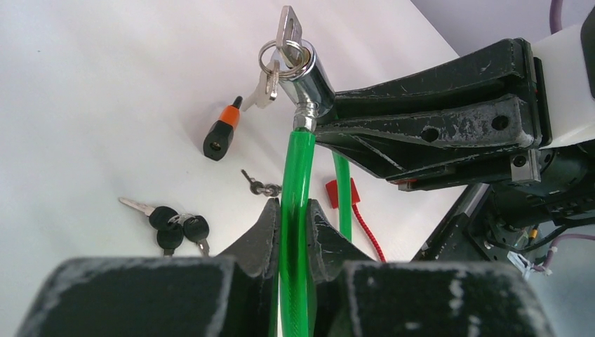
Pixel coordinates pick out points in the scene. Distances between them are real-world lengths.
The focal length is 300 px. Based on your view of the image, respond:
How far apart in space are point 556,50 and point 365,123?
0.330ft

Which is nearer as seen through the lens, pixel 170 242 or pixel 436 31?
pixel 170 242

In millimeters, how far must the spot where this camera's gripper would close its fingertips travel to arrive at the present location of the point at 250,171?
188

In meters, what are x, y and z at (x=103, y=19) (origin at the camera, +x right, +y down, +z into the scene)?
(-0.218, -0.167, 0.332)

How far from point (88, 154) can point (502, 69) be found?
12.54 inches

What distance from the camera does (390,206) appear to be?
0.390m

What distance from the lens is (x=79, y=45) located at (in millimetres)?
308

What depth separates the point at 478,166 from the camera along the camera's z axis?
17.7cm

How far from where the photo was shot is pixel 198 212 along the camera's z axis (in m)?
0.290

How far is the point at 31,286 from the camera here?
22.0 cm

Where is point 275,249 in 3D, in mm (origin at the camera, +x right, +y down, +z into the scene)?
(-7, 23, 87)

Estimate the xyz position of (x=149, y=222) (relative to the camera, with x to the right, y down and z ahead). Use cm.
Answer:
(-13.5, 4.7, 26.8)

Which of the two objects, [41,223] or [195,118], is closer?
[41,223]

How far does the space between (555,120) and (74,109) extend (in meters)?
0.365

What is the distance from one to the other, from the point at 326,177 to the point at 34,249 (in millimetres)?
278

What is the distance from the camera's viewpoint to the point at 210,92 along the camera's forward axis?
0.350m

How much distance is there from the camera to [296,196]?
0.435 ft

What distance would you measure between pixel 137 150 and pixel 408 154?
246 millimetres

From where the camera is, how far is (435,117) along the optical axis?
6.42 inches

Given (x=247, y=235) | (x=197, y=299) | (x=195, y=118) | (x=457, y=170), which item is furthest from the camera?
(x=195, y=118)

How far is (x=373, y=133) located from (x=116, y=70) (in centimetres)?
28.5

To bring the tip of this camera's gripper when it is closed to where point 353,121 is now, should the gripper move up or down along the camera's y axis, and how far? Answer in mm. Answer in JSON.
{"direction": "up", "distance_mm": 46}

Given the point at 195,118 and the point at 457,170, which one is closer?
the point at 457,170

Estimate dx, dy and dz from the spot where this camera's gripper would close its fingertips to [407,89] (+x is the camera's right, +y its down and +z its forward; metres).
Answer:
(0.065, -0.064, 0.025)

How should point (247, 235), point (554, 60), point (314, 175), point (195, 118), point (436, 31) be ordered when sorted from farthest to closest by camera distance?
1. point (436, 31)
2. point (314, 175)
3. point (195, 118)
4. point (554, 60)
5. point (247, 235)

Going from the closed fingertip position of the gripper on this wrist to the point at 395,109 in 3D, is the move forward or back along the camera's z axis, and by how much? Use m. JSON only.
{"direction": "forward", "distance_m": 0.031}

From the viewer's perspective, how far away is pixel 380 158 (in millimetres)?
209
